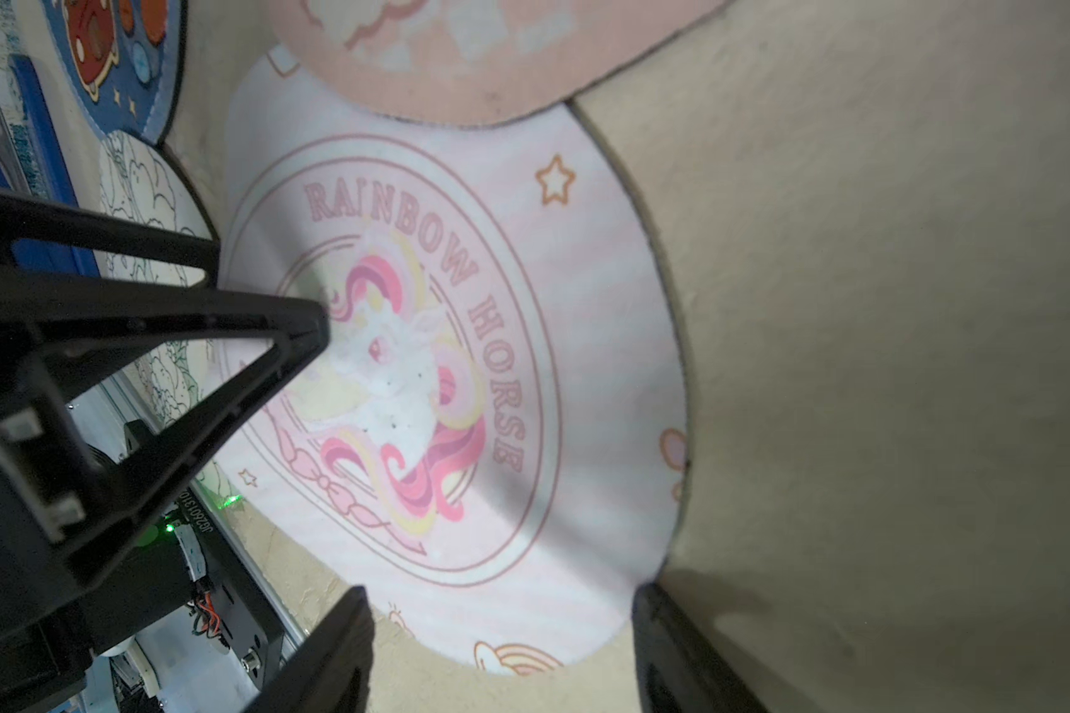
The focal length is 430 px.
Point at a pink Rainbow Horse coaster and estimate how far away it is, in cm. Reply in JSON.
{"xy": [467, 455], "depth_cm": 12.0}
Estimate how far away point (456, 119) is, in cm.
9.2
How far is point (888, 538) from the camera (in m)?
0.07
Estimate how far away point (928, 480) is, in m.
0.06
